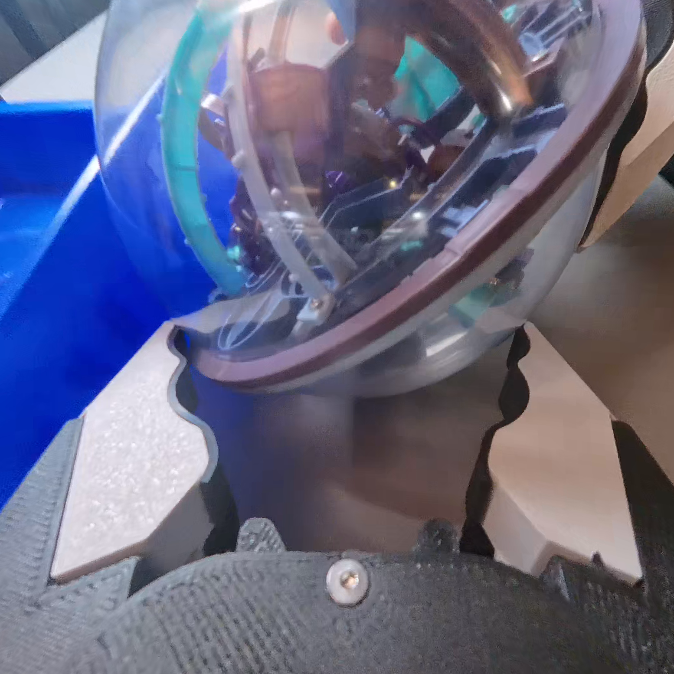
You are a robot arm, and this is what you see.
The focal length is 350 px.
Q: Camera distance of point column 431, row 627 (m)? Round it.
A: 0.04 m
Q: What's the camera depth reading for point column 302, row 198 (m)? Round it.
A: 0.08 m
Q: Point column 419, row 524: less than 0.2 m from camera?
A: yes
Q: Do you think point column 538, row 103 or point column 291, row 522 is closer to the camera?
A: point column 538, row 103
